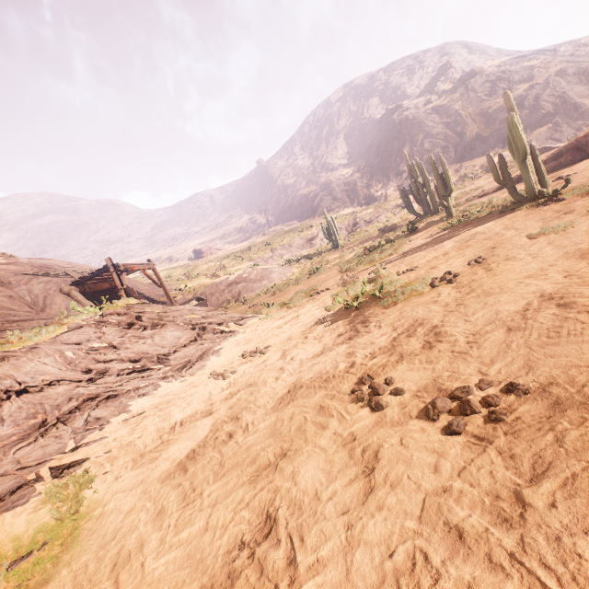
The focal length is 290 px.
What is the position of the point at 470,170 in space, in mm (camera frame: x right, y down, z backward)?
(20216, -14199, -33781)

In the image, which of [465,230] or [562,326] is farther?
[465,230]

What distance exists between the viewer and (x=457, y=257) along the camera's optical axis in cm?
778

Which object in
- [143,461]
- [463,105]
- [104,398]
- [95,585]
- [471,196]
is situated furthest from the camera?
[463,105]

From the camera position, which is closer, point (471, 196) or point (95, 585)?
point (95, 585)

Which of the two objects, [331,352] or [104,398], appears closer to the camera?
[331,352]

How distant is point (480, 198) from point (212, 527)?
22.1 m

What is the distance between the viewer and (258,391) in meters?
4.92

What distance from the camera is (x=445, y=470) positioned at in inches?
83.7

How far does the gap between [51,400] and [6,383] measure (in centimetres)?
72

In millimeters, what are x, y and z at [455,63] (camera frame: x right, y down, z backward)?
(34696, -50005, -63625)

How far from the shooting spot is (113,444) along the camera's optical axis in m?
4.33

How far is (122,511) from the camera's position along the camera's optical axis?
320 cm

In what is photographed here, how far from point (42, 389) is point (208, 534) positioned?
4638 millimetres

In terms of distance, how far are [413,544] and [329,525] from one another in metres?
0.60

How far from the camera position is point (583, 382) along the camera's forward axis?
7.73ft

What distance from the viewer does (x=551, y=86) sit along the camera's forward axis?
40656 millimetres

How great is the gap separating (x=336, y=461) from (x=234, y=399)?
2706 millimetres

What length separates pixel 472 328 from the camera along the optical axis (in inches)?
154

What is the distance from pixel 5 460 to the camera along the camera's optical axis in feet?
13.1

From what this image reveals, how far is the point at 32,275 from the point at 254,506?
17.1 m

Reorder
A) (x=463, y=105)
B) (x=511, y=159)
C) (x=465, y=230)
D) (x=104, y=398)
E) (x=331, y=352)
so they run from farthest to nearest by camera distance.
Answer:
(x=463, y=105) → (x=511, y=159) → (x=465, y=230) → (x=104, y=398) → (x=331, y=352)

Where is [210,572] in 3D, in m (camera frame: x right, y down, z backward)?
(-0.62, 2.04, -2.15)
